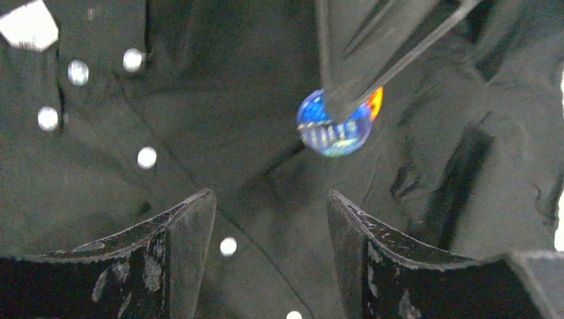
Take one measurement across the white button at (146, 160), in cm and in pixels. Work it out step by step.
Physical size: about 1.6 cm
Edges: (146, 147), (146, 169)
Size in the image = 169 - 147 = 22 px
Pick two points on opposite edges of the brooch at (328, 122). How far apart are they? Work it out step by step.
Physical size: about 4.5 cm
Edges: (297, 124), (372, 121)
Size in the image = sqrt((372 - 297)^2 + (124 - 121)^2) = 75 px
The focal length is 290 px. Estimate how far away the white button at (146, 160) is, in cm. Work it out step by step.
Distance from the camera = focal length * physical size / size in the image = 290 * 1.6 / 22 = 21.1 cm
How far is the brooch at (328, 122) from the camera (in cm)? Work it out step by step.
Distance from the camera = focal length * physical size / size in the image = 290 * 4.5 / 75 = 17.4 cm
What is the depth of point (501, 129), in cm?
24.2
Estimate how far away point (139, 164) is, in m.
0.20
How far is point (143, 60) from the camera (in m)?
0.20
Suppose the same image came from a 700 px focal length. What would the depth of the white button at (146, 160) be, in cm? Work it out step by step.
Distance from the camera = focal length * physical size / size in the image = 700 * 1.6 / 22 = 50.9 cm
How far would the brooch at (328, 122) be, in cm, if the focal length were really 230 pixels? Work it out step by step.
Distance from the camera = focal length * physical size / size in the image = 230 * 4.5 / 75 = 13.8 cm
